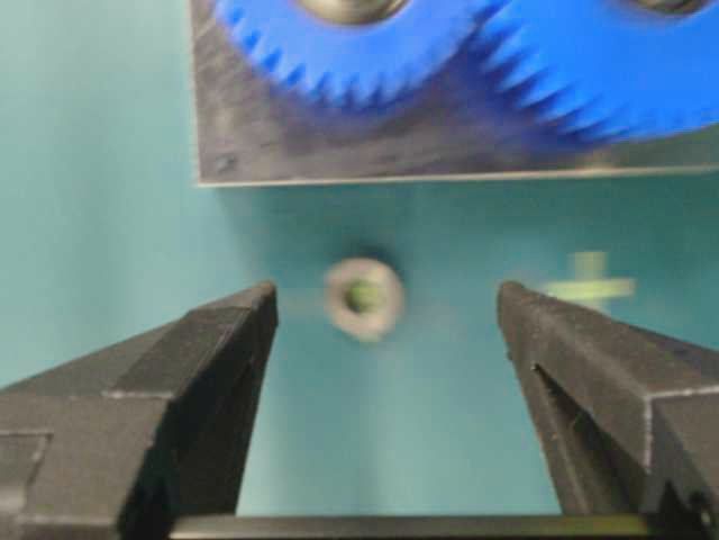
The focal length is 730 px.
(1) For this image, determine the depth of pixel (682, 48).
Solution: 16.5cm
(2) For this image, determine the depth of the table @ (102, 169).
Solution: 22.5cm
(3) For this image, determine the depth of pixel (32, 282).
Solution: 22.7cm
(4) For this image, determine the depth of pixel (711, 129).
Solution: 20.6cm
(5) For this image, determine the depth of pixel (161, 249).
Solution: 22.7cm
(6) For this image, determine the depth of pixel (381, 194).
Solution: 22.8cm
